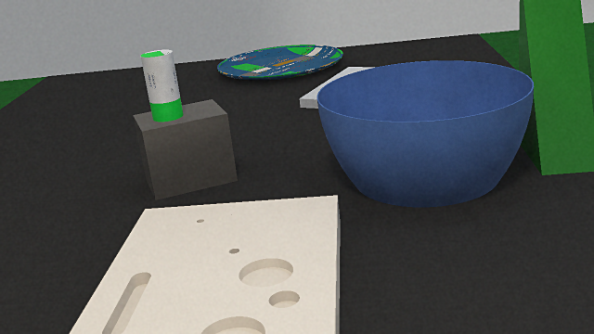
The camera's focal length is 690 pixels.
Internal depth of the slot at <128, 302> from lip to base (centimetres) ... 0.9
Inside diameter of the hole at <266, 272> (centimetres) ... 3.6
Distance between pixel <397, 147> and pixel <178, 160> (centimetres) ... 21.7
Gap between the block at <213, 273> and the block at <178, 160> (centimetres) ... 7.1
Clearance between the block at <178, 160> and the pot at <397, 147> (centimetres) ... 8.8
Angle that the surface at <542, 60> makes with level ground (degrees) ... 63
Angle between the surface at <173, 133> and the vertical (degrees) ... 0
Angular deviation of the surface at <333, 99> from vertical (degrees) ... 7
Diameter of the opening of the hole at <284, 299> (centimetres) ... 1.9
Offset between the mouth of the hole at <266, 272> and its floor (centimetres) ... 0.7
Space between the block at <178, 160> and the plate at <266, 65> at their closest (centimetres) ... 28.8
